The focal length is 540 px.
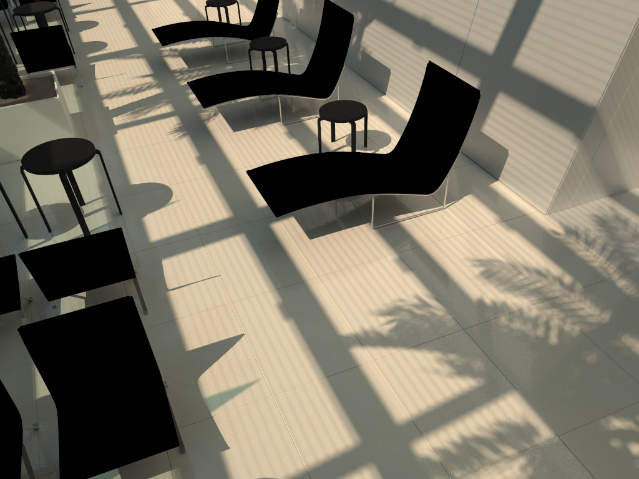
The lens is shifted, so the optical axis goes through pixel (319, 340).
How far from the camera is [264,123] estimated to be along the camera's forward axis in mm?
7276

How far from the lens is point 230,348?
438 centimetres

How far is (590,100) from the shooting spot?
483 centimetres

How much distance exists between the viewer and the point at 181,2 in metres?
11.6

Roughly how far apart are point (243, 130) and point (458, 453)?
5.35 m

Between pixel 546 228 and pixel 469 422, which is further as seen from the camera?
pixel 546 228

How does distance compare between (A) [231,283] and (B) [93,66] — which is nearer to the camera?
(A) [231,283]

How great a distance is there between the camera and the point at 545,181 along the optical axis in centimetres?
541

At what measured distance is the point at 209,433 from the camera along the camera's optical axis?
3.81 m

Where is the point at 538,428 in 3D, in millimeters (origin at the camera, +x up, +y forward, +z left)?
(-601, 3710, -1491)

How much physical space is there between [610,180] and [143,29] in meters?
9.12

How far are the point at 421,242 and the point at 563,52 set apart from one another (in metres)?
2.13

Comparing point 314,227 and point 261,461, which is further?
point 314,227

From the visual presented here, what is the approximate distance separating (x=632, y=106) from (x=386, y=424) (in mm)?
3788

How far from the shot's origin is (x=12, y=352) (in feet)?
14.6

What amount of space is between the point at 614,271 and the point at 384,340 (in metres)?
2.24

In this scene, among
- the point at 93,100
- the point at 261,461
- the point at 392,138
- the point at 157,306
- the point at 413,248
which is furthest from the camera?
the point at 93,100

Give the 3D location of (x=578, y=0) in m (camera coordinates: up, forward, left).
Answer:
(3.00, 4.80, -2.28)

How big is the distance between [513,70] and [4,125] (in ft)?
19.2

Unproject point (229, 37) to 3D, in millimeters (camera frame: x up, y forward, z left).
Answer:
(4821, 8636, 1421)

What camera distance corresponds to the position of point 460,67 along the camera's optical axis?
6.28 meters

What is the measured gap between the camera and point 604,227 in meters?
5.29

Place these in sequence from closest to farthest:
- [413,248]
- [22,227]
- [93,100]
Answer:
[413,248] < [22,227] < [93,100]
